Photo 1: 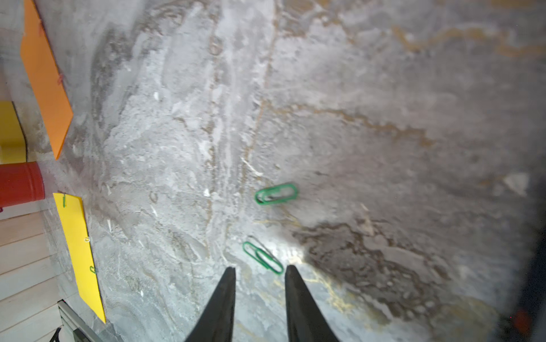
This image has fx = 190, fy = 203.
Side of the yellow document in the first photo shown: left.
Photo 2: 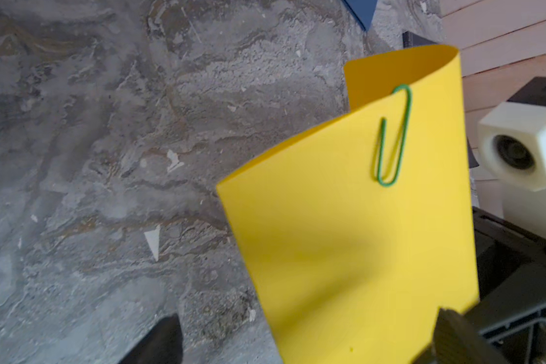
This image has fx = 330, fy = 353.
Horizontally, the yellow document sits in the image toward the right.
